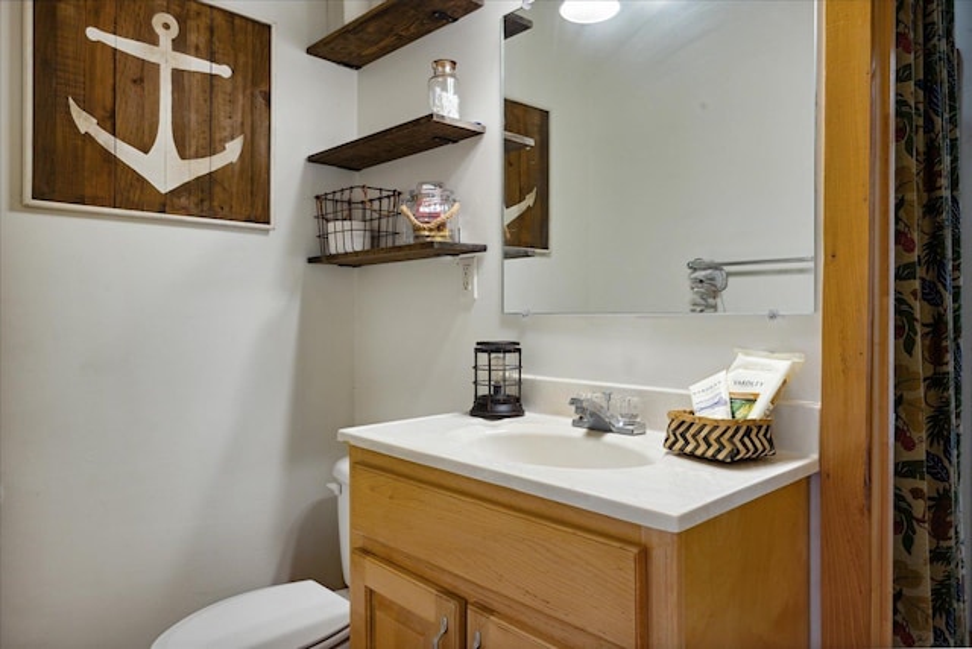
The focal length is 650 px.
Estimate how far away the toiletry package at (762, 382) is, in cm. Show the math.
Edge pixels: (730, 364), (801, 364)
Actual span ~ 12.8 cm
Span in the image = 801 - 730 = 71 px
Depth = focal length * actual span / span in the image = 650 * 12.8 / 71 = 117.2 cm
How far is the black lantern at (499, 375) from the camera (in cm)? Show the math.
Edge pixels: (496, 340), (496, 419)
Actual span ~ 20.3 cm
Span in the image = 419 - 340 = 79 px
Depth = focal length * actual span / span in the image = 650 * 20.3 / 79 = 167.0 cm
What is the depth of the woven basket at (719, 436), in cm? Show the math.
Edge pixels: (665, 434), (775, 445)
Actual span ~ 19.1 cm
Span in the image = sqrt((775 - 665)**2 + (445 - 434)**2) = 111 px
Depth = focal length * actual span / span in the image = 650 * 19.1 / 111 = 111.8 cm
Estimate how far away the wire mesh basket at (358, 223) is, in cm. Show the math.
Edge pixels: (315, 218), (400, 218)
Actual span ~ 27.5 cm
Span in the image = 400 - 315 = 85 px
Depth = focal length * actual span / span in the image = 650 * 27.5 / 85 = 210.3 cm
